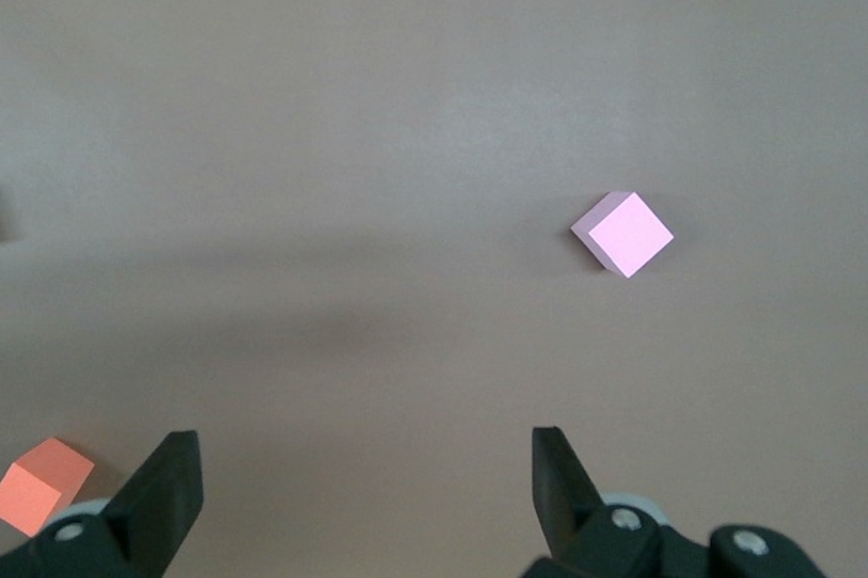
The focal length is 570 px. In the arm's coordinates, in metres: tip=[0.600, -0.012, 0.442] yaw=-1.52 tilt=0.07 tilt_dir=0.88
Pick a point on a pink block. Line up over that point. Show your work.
Pink block: pixel (621, 229)
Going straight down, the gripper lands at: (411, 256)
Error right in the picture ≈ 0.201 m
Error up in the picture ≈ 0.030 m
Picture right, in the arm's axes = (cos(yaw), sin(yaw)) = (cos(-1.52), sin(-1.52)) = (0.051, -0.999)
Picture up, in the arm's axes = (-sin(yaw), cos(yaw)) = (0.999, 0.051)
Move = error right × picture right + error up × picture up = 0.201 × (0.051, -0.999) + 0.030 × (0.999, 0.051) = (0.040, -0.199) m
Target = tip + move = (0.600, -0.012) + (0.040, -0.199) = (0.640, -0.211) m
Distance to move = √(0.040² + (-0.199)²) = 0.203 m
Lined up already (within 0.02 m)? 0.203 ≥ 0.02, so no
